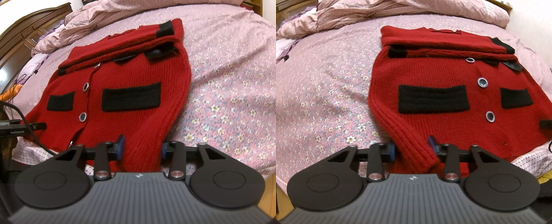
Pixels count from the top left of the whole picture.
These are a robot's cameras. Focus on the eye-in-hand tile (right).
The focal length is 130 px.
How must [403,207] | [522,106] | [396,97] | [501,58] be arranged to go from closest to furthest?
[403,207], [396,97], [522,106], [501,58]

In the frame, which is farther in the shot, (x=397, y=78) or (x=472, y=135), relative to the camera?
(x=397, y=78)

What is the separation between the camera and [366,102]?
189 millimetres

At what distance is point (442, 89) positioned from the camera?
0.682ft

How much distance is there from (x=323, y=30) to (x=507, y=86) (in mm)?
871

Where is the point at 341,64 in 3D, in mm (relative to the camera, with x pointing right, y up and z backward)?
(-164, 100, -250)

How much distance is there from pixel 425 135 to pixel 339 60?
0.882 feet

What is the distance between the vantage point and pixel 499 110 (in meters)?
0.216

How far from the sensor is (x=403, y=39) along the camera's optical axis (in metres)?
0.253

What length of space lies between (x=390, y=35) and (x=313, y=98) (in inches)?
9.09

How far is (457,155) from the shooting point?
84 millimetres

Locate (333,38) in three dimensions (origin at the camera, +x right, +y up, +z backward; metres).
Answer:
(-0.321, 0.280, -0.387)

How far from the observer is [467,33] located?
15.51 inches

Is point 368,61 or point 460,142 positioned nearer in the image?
point 460,142

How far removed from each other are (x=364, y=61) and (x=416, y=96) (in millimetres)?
152

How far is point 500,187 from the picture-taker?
1.74 inches

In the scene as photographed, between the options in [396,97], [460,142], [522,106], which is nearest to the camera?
[460,142]

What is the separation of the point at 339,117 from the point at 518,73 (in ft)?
1.389

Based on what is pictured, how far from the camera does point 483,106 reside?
0.213m

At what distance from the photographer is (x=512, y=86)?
23.3cm

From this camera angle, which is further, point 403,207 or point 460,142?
point 460,142

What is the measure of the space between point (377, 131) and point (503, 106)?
0.242 metres

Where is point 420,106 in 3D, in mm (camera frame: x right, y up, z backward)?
(11, 3, -194)
